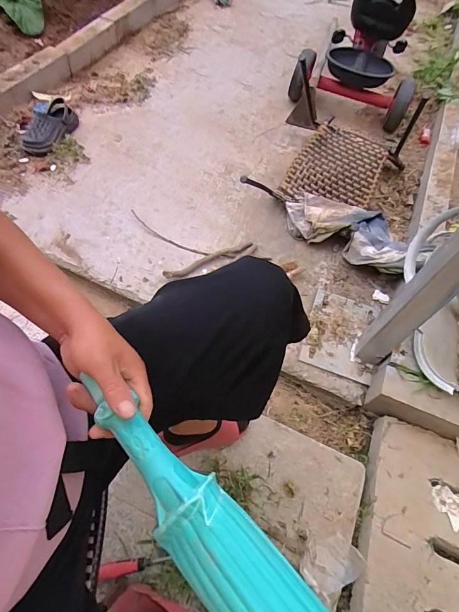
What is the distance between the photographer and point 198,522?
0.902ft

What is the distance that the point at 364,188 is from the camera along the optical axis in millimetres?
1109

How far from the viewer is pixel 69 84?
155.7 centimetres

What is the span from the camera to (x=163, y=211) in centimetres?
118.6

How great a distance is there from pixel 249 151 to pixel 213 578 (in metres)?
1.42

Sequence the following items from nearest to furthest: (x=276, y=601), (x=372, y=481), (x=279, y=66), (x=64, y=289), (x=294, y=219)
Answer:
(x=276, y=601) → (x=64, y=289) → (x=372, y=481) → (x=294, y=219) → (x=279, y=66)

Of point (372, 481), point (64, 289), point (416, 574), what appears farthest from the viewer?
point (372, 481)

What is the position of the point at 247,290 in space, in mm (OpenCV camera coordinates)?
(23, -19, 446)

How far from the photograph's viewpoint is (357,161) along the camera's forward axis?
1117 mm

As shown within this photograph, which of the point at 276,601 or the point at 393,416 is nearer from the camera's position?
the point at 276,601

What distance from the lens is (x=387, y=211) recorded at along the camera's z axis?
4.035 feet

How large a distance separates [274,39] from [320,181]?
1.59 meters

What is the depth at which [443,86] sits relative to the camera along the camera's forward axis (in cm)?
150.1

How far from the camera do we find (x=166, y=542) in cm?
28.7

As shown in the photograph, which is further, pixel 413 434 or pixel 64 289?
pixel 413 434

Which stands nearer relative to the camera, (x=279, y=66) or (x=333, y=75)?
(x=333, y=75)

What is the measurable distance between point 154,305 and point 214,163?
3.339 feet

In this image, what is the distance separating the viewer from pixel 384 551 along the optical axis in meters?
0.67

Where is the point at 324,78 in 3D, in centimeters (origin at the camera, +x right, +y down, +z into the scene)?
(40.1, -96.4, 154.0)

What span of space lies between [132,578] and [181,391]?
383 mm

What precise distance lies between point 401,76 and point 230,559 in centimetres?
213.7

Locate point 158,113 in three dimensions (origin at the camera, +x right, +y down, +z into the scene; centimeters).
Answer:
(-30.9, -83.2, 156.3)

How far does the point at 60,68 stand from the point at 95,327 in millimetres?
1718
